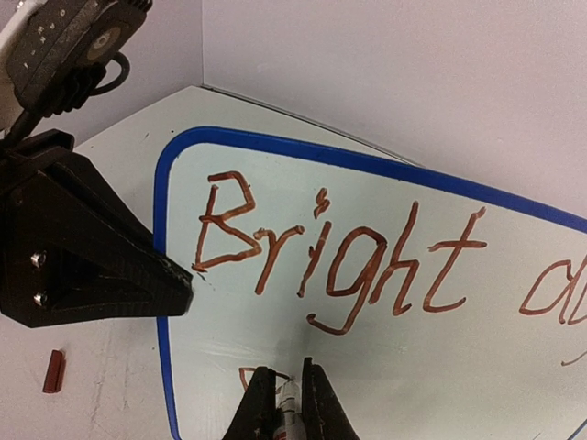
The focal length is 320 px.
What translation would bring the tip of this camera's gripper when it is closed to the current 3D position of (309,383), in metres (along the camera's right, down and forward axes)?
(0.004, -0.005, -0.012)

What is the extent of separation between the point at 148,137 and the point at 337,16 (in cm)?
36.6

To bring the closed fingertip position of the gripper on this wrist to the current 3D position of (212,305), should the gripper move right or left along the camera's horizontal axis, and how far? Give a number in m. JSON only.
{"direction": "left", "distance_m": 0.034}

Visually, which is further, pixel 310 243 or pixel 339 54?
pixel 339 54

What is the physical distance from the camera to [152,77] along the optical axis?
0.537m

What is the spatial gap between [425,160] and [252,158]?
0.477 meters

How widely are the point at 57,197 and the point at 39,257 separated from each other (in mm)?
26

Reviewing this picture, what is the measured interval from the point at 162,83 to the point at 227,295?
1.934 ft

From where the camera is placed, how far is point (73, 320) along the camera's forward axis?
0.112 m

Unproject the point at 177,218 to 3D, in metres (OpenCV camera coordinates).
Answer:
(-0.042, -0.001, 0.117)

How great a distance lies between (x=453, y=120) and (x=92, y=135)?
614mm

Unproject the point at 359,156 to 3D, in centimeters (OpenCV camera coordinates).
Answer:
(2.4, -2.2, 10.0)

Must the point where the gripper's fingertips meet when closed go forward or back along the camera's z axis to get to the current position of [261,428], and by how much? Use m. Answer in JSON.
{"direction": "back", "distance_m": 0.030}

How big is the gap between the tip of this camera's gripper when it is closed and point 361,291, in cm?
4.2

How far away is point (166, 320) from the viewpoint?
0.439 ft

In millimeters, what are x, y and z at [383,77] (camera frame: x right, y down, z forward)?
(155, -233, 456)

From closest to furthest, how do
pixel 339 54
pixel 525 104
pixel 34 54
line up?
1. pixel 34 54
2. pixel 525 104
3. pixel 339 54

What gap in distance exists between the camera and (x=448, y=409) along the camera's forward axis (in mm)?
127

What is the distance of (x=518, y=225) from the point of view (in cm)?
9.8

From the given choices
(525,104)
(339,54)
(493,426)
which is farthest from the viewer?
(339,54)

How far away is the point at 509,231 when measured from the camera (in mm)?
99

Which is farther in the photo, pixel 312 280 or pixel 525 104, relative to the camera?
pixel 525 104

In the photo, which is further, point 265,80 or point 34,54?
point 265,80

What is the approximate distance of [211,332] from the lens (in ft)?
0.432

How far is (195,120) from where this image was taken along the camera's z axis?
51.7 cm

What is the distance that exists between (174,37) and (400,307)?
0.636 m

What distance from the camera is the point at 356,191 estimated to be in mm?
104
